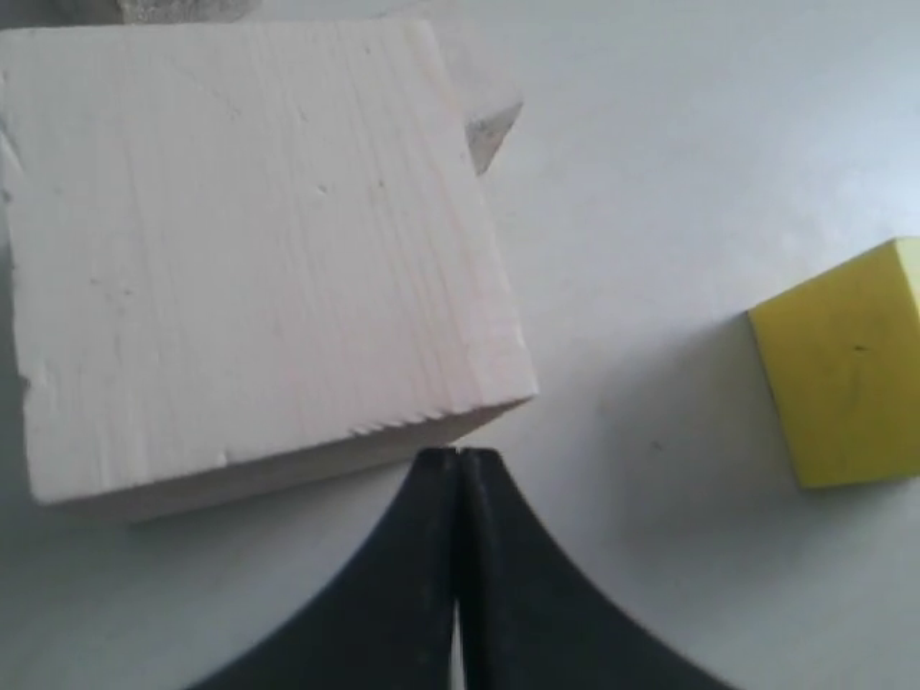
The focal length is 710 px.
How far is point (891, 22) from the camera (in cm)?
30.5
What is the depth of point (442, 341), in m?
0.122
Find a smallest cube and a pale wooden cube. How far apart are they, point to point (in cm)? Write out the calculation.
Smallest cube: at (838, 338), depth ≈ 20.5 cm
Pale wooden cube: at (263, 298), depth ≈ 11.6 cm
Offset across the image ≈ 14.2 cm
Depth offset = 20.5 − 11.6 = 8.9 cm
Distance = √(offset across the image² + depth offset²) = √(14.2² + 8.9²) = 16.8 cm
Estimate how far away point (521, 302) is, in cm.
21.7
